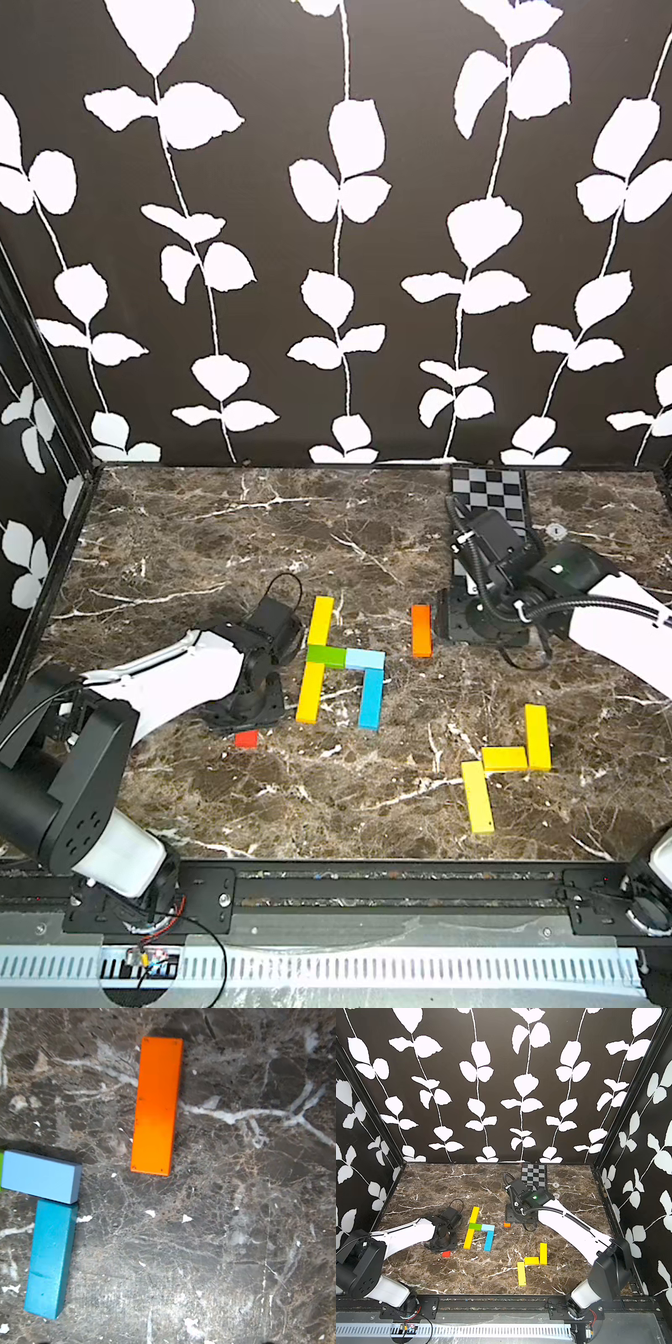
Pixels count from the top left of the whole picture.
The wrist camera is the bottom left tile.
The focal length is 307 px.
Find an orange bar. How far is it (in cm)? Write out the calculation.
Position in the image: (156, 1106)
Edge pixels: (136, 1104), (177, 1108)
Size in the image = sqrt((177 - 136)^2 + (1108 - 1104)^2) = 41 px
Physical size: about 3.0 cm
Distance = focal length * physical size / size in the image = 307 * 3.0 / 41 = 22.5 cm
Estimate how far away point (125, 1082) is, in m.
0.236
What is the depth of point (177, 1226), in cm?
24.1
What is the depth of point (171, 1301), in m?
0.248
